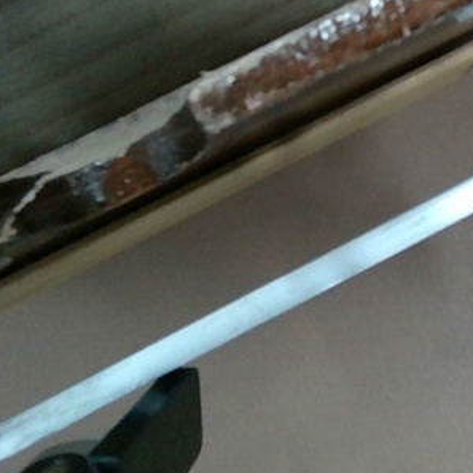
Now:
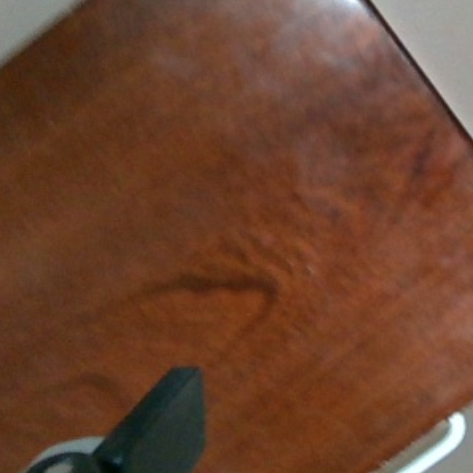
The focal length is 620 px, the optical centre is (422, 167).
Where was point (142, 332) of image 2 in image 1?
out of view
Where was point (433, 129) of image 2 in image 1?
out of view
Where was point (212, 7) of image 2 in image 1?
out of view
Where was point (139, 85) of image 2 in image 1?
out of view
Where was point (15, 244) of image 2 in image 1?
out of view
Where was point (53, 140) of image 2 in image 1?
out of view
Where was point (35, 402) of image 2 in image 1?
out of view
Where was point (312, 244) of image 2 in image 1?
out of view
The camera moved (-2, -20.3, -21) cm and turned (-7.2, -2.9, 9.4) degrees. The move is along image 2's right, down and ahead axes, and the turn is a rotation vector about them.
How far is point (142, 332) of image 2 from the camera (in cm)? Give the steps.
In image 1: out of view, so can't triangulate
Depth: about 28.7 cm
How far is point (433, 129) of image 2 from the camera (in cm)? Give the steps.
In image 1: out of view, so can't triangulate
Depth: about 28.1 cm
